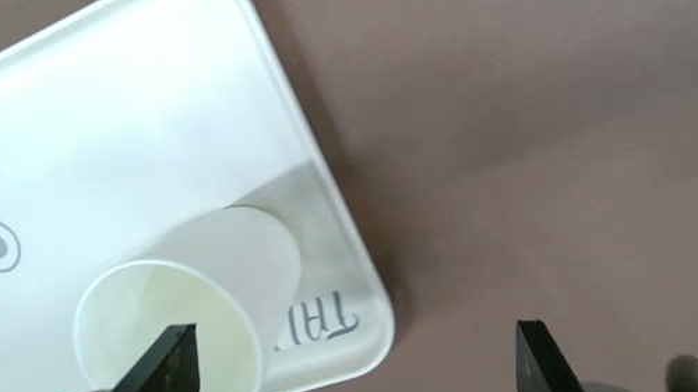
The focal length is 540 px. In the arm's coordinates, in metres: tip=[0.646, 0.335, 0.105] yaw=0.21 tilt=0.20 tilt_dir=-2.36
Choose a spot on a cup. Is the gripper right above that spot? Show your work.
Cup: pixel (233, 269)
Where the gripper would land: (405, 208)
Offset right in the image ≈ -0.059 m
Offset up in the image ≈ -0.005 m
Image right, in the arm's axes = (cos(yaw), sin(yaw)) = (cos(0.21), sin(0.21)) = (0.978, 0.208)
Image up, in the arm's axes = (-sin(yaw), cos(yaw)) = (-0.208, 0.978)
Move = offset right · image right + offset up · image up = -0.059 · (0.978, 0.208) + (-0.005) · (-0.208, 0.978) = (-0.057, -0.017) m
New position = tip + move = (0.646, 0.335) + (-0.057, -0.017) = (0.589, 0.318) m
Distance to move = √((-0.057)² + (-0.017)²) = 0.059 m
Lined up (within 0.02 m)? 0.059 ≥ 0.02, so no
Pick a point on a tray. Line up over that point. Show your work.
Tray: pixel (110, 148)
Where the gripper would land: (405, 208)
Offset right in the image ≈ -0.153 m
Offset up in the image ≈ 0.026 m
Image right, in the arm's axes = (cos(yaw), sin(yaw)) = (cos(0.21), sin(0.21)) = (0.978, 0.208)
Image up, in the arm's axes = (-sin(yaw), cos(yaw)) = (-0.208, 0.978)
Move = offset right · image right + offset up · image up = -0.153 · (0.978, 0.208) + 0.026 · (-0.208, 0.978) = (-0.155, -0.006) m
New position = tip + move = (0.646, 0.335) + (-0.155, -0.006) = (0.491, 0.329) m
Distance to move = √((-0.155)² + (-0.006)²) = 0.155 m
Lined up before the move (within 0.02 m)? 0.155 ≥ 0.02, so no
